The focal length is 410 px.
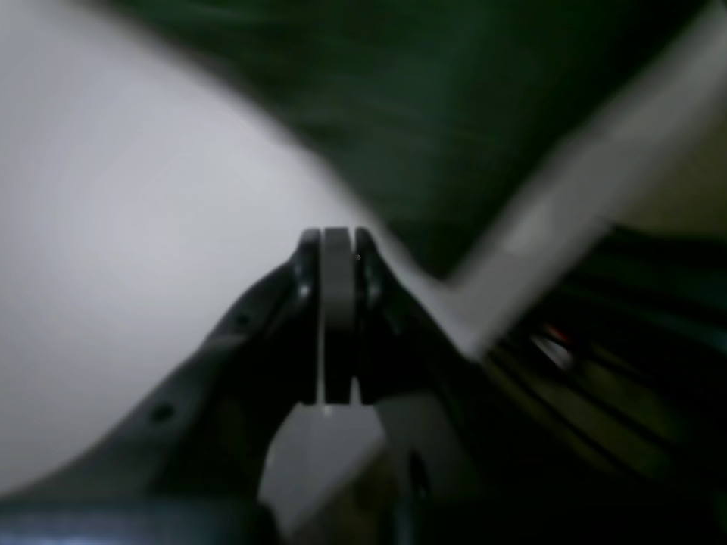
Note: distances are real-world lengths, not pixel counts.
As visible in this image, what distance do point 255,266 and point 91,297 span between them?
6.1cm

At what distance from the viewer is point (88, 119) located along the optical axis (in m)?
0.134

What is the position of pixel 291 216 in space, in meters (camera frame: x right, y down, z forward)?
(-0.026, -0.020, 0.148)

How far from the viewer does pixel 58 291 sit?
0.464 ft

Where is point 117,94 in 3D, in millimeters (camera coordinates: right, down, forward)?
(-83, -61, 134)

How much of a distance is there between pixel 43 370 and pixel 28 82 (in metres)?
0.103

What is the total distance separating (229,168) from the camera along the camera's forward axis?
0.465ft

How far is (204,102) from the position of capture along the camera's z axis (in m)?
0.137

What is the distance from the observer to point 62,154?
13.5 cm

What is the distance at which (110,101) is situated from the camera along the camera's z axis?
0.134 m

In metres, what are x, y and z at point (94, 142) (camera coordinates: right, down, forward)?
(-0.093, -0.045, 0.136)

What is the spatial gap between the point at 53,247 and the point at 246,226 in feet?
0.229

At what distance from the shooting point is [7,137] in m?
0.132

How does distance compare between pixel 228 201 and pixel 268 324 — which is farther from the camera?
pixel 228 201

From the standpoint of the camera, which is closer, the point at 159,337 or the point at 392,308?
the point at 392,308

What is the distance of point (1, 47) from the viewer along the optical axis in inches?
4.97

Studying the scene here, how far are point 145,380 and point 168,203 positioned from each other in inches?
2.62

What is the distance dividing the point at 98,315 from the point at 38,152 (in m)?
0.060

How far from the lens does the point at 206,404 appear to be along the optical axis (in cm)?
6.1

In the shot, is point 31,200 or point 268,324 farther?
point 31,200

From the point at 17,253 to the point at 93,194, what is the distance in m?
0.035
